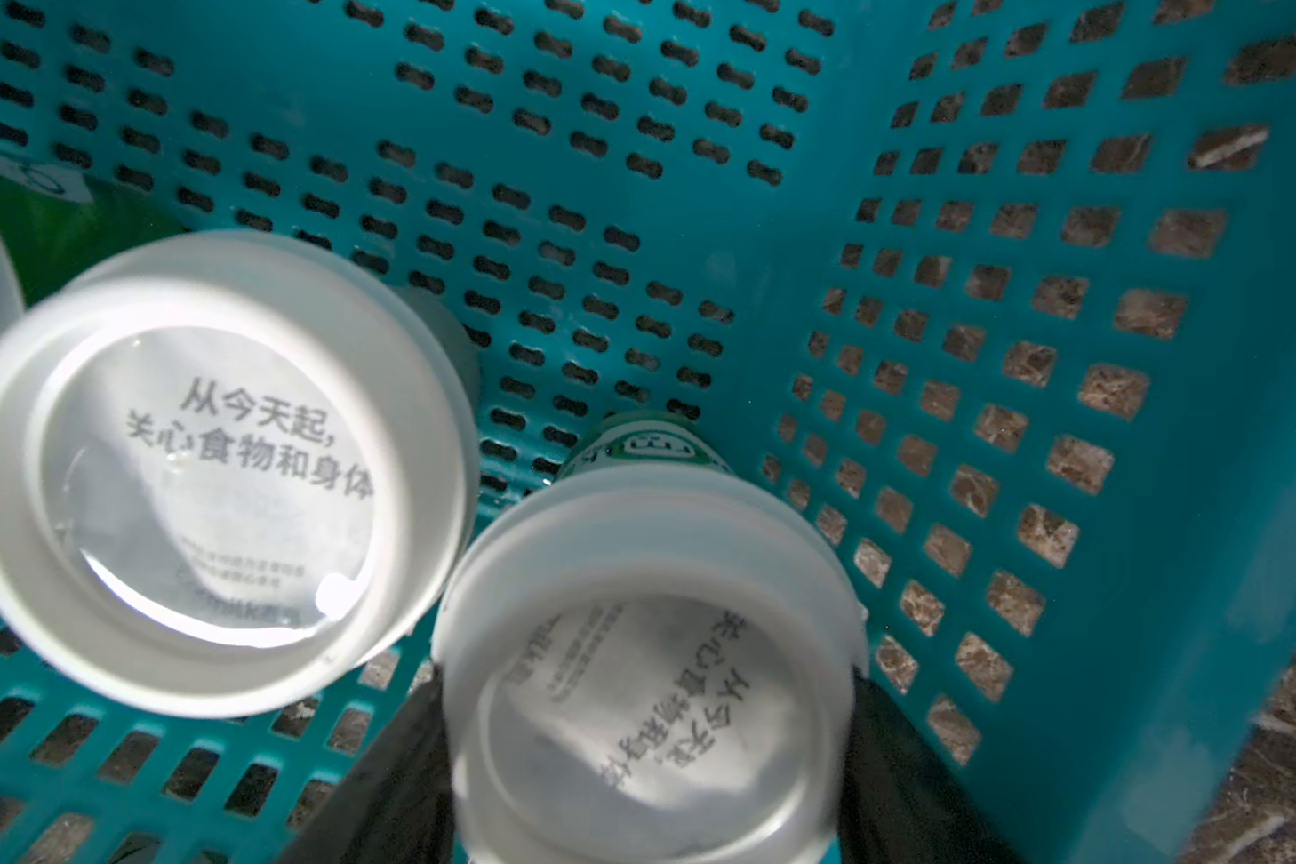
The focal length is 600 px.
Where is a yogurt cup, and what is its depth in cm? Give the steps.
Pixel: (650, 637)
Endpoints: (433, 646), (865, 646)
Size in the image = 865 - 433 = 432 px
True size: about 6.3 cm
Depth = focal length * true size / size in the image = 600 * 6.3 / 432 = 8.8 cm
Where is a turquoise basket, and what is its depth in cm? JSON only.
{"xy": [958, 152], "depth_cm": 12.0}
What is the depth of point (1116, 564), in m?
0.075
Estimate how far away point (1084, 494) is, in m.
0.081
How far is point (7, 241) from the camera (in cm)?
9.8
